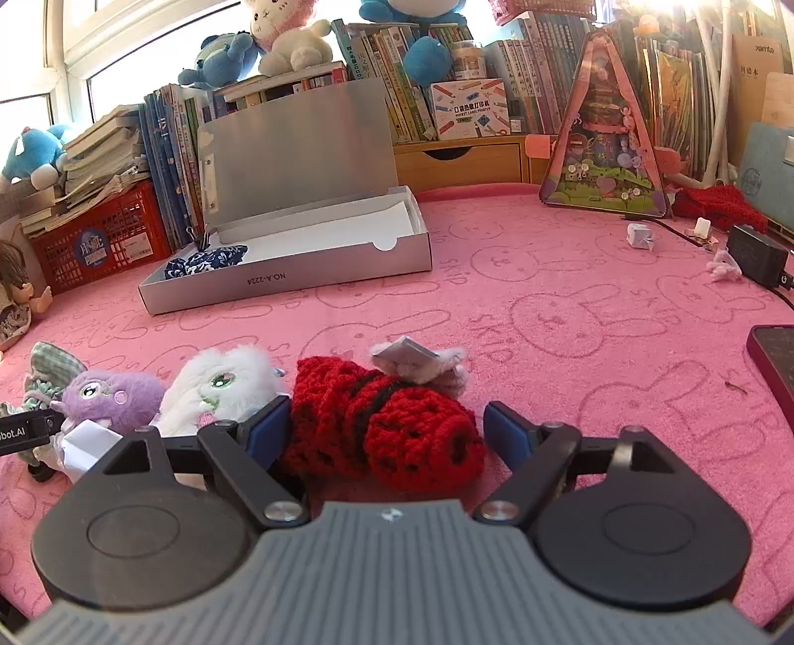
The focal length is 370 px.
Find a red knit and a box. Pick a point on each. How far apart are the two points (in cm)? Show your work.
Red knit: at (377, 422), depth: about 11.2 cm
Box: at (293, 283), depth: about 31.8 cm
Offset in the image plane: about 10.3 cm
Depth offset = 31.8 - 11.2 = 20.6 cm
Straight-line distance = sqrt(offset in the image plane^2 + depth offset^2) = sqrt(10.3^2 + 20.6^2) = 23.0 cm
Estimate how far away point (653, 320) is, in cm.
20.7
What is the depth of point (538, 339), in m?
0.21
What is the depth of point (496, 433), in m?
0.12
